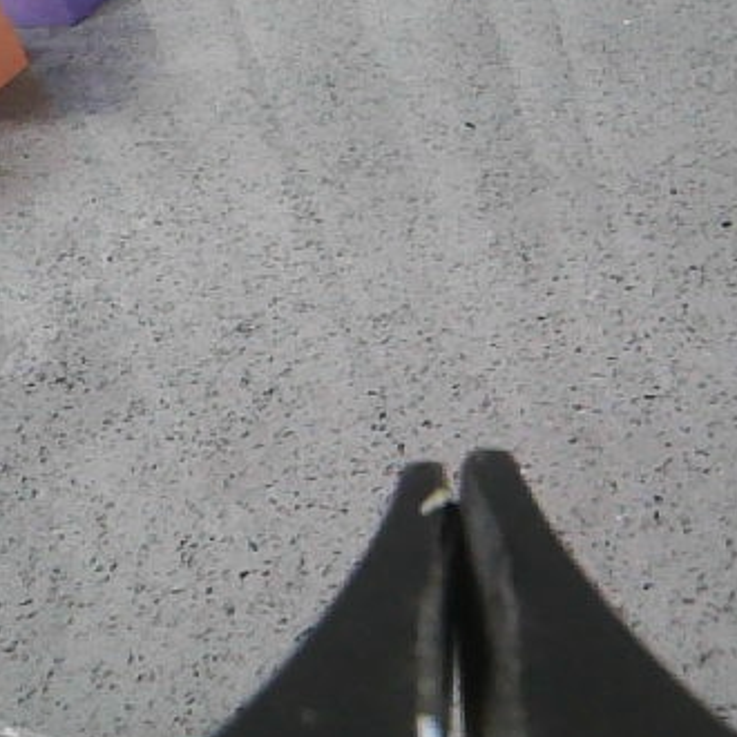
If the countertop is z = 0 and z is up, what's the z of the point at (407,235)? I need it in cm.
0.0
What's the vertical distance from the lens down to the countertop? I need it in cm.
22.6
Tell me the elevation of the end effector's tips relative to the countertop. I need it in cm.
13.2
